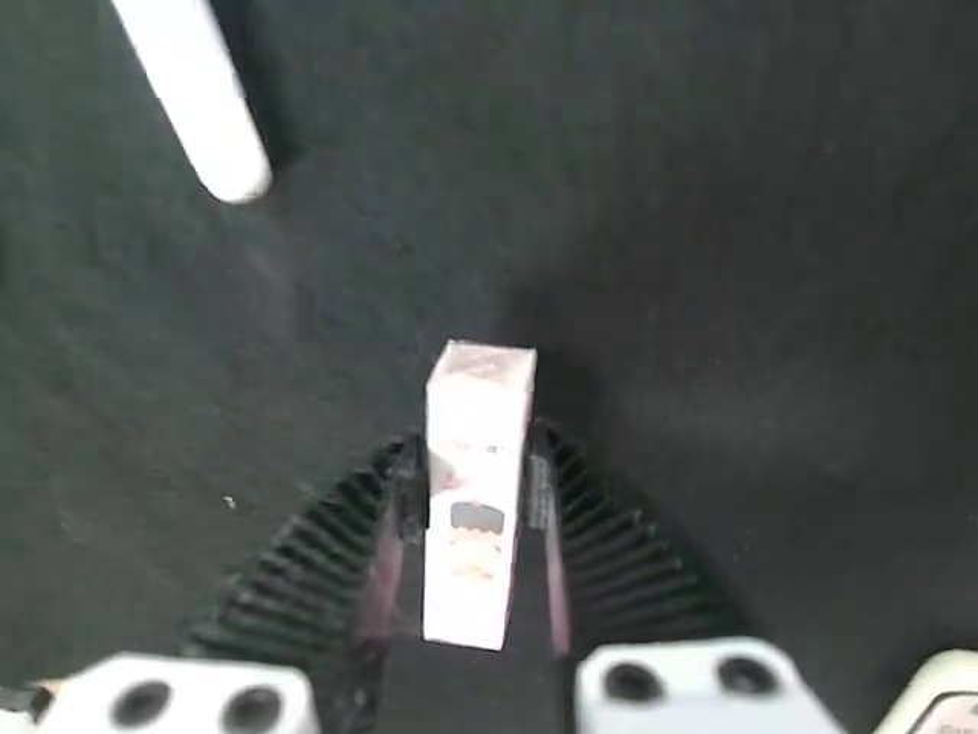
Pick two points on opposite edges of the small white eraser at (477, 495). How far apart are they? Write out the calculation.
True size ≈ 1.6 cm
Endpoints: (429, 490), (519, 500)
Apparent size = sqrt((519 - 429)^2 + (500 - 490)^2) = 91 px
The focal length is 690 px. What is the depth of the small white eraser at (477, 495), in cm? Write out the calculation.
Distance from the camera = focal length * true size / apparent size = 690 * 1.6 / 91 = 12.1 cm
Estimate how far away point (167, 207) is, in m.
0.130
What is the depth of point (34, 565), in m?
0.187
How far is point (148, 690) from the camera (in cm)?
7.6
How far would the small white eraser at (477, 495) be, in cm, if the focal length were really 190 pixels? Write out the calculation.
Distance from the camera = focal length * true size / apparent size = 190 * 1.6 / 91 = 3.3 cm
